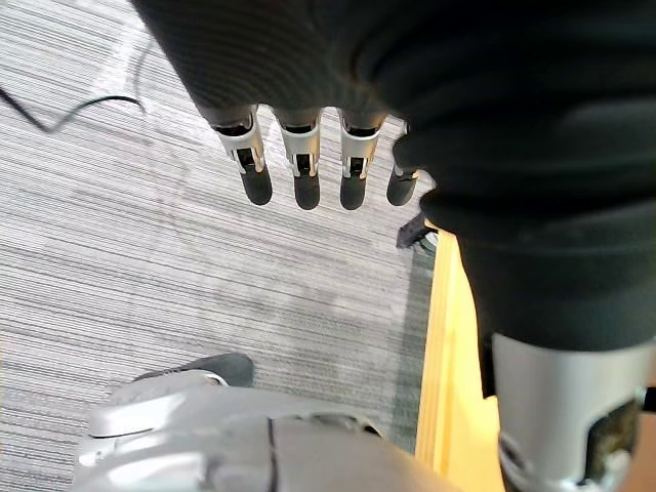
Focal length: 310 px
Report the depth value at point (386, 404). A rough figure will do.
The camera is 58 centimetres from point (386, 404).
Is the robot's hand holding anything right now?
No, the robot's hand doesn't appear to be holding anything.
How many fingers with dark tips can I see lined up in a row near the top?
There are four fingers lined up in a row.
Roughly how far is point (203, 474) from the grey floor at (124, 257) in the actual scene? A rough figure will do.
~55 centimetres
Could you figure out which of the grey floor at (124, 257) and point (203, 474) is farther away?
Looks like the grey floor at (124, 257).
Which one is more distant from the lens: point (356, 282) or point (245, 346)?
Point (356, 282).
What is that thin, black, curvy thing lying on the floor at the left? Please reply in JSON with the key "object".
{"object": "cable"}
